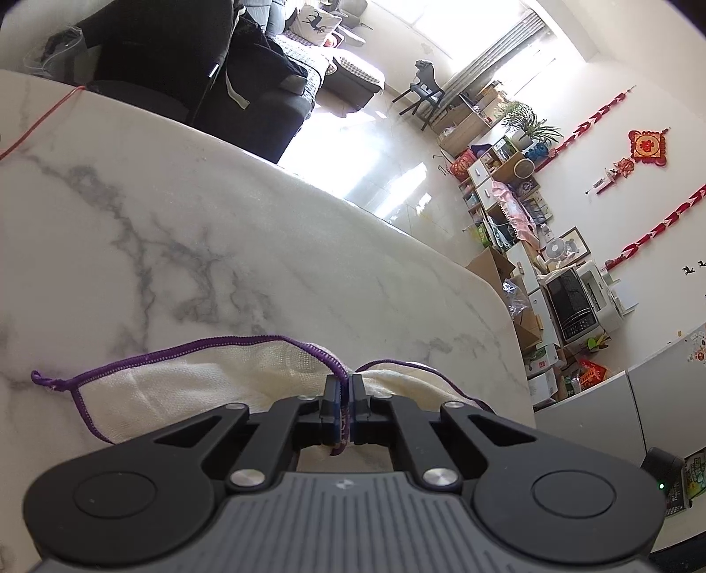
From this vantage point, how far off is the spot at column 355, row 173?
2.054 meters
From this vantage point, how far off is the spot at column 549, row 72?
2.726 meters
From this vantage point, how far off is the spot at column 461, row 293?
0.436 meters
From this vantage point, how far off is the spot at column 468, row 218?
2.870 meters
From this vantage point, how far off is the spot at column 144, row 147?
0.247 meters
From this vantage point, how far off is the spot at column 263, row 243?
0.277 meters
